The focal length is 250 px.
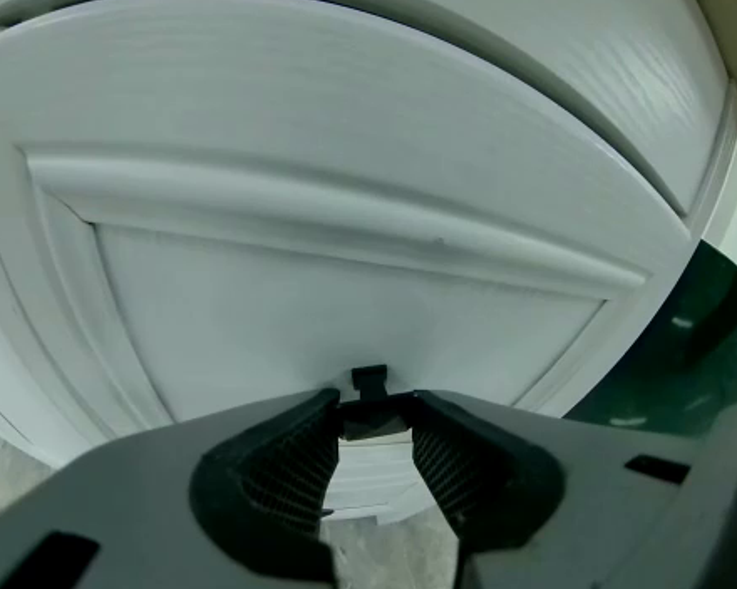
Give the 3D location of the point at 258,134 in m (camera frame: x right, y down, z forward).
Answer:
(-0.023, -0.033, 0.045)

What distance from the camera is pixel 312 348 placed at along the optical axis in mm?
96

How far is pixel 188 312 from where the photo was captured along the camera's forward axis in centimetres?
7.8

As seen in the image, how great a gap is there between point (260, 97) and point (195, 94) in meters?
0.014

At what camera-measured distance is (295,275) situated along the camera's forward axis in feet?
0.247

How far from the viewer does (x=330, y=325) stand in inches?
3.54

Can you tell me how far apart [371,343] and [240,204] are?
0.068m

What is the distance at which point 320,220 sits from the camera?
2.32 inches

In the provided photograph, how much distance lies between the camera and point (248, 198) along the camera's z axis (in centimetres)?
5.2

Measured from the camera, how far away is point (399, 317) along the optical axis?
0.092 m

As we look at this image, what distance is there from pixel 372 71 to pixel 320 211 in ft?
0.109

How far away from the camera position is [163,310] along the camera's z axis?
0.250 ft

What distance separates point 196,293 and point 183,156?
0.149 ft

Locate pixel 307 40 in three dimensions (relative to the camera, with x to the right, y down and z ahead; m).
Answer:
(-0.012, -0.049, 0.035)

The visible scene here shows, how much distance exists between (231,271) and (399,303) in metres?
0.056

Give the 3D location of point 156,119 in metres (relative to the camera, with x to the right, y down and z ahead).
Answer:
(-0.046, -0.037, 0.038)

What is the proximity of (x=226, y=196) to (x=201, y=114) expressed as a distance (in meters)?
0.019

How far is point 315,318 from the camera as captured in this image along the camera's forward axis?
8.7 cm
